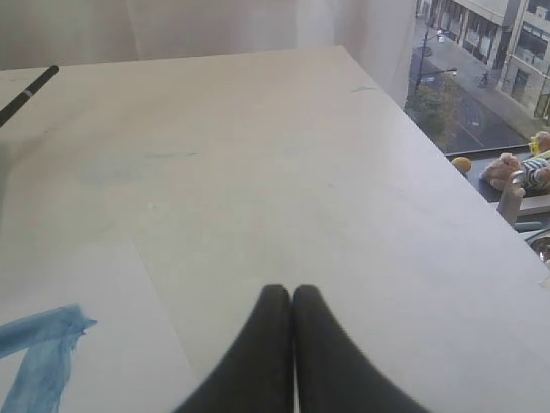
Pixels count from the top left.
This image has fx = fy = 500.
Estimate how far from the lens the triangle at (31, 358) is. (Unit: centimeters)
The camera is 29.5 centimeters from the triangle at (31, 358).
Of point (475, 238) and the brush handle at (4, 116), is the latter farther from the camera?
Yes
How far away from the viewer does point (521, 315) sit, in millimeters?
316 millimeters.
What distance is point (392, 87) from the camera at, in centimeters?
About 86.4 centimeters from the camera.
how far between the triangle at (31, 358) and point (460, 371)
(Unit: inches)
I'd say 9.7 inches.
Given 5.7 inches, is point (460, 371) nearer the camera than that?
No
